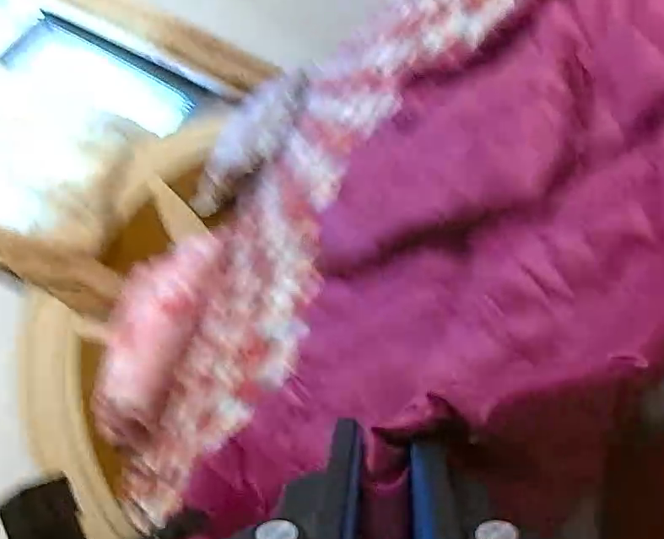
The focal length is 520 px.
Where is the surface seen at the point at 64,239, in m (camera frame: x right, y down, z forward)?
(-0.878, -0.107, 1.535)

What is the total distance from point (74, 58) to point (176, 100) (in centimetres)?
56.1

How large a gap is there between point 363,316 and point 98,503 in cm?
122.1

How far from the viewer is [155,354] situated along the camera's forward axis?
1152 mm

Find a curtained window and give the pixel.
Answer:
[37,99]

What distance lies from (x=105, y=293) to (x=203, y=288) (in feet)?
1.512

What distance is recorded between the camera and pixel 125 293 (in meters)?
1.530

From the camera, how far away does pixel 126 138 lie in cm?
184.1

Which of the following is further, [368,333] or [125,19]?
[125,19]

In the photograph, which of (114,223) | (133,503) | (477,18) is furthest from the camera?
(114,223)

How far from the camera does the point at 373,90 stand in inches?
33.90

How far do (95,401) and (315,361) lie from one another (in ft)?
3.901

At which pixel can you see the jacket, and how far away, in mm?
[526, 200], 249 mm

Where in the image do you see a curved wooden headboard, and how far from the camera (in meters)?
[53,394], 1.322 meters

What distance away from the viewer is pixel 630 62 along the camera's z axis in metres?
0.207

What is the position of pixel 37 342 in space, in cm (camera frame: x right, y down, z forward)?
(-89.6, 20.6, 137.4)

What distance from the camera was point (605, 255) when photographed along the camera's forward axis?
186mm

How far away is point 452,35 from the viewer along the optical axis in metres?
0.604

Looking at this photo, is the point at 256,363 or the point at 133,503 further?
the point at 133,503

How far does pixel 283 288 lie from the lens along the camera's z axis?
2.461 feet
